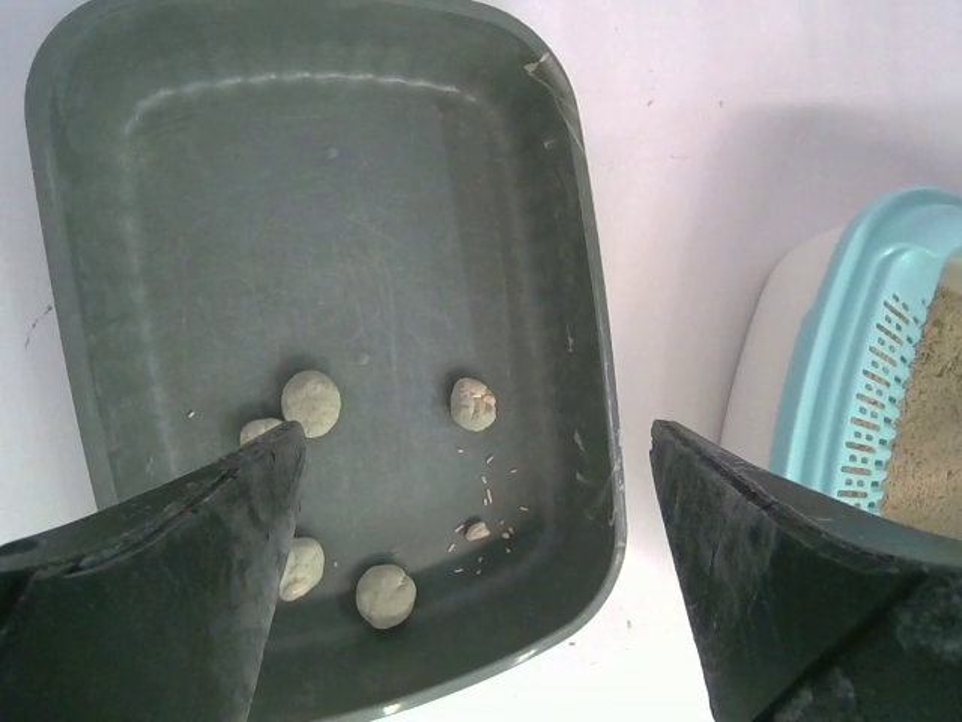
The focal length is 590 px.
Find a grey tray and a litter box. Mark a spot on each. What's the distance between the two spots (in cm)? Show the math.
Grey tray: pixel (286, 187), depth ~ 32.4 cm
Litter box: pixel (844, 304), depth ~ 34.6 cm
Offset in the image plane ~ 33.1 cm
Depth offset = 34.6 - 32.4 = 2.2 cm
Total distance = sqrt(offset in the image plane**2 + depth offset**2) = sqrt(33.1**2 + 2.2**2) = 33.2 cm
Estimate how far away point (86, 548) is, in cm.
7.4
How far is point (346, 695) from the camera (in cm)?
30.8
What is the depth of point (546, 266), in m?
0.368
